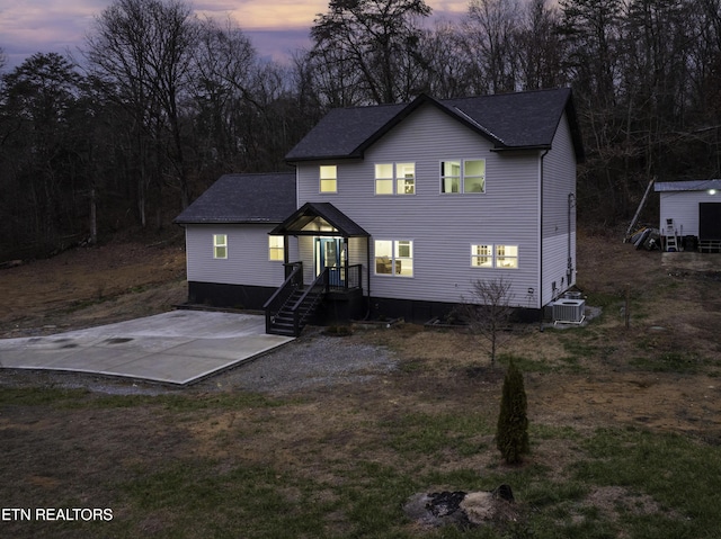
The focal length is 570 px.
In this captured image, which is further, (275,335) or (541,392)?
(275,335)

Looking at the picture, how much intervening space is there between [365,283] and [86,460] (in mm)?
13774

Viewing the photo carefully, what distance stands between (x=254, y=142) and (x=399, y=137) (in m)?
33.8

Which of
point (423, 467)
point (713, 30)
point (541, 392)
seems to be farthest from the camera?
point (713, 30)

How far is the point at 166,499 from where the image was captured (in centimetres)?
745

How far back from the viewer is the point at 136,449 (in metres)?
9.41

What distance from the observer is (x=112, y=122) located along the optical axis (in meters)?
49.3

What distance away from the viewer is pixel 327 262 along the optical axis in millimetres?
22375

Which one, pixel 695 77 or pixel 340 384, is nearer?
pixel 340 384

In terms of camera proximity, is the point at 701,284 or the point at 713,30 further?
the point at 713,30

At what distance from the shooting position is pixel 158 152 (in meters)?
48.7

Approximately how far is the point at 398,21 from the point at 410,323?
27293mm

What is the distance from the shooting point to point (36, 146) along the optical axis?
157ft

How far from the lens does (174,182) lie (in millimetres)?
52094

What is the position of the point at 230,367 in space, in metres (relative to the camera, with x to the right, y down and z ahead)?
(-3.59, 2.70, 15.64)

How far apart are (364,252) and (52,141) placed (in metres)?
37.8

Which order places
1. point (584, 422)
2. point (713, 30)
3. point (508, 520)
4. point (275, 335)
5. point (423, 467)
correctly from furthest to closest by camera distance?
point (713, 30) > point (275, 335) > point (584, 422) > point (423, 467) > point (508, 520)

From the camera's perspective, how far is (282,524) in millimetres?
6625

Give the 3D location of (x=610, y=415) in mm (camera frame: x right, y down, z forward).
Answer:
(4497, 2639, 10219)

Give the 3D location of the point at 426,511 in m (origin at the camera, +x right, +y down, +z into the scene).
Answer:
(0.78, 2.88, 6.75)

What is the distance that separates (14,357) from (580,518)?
17.3m

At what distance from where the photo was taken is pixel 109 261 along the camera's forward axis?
40.9 metres

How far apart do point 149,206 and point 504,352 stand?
43046 mm
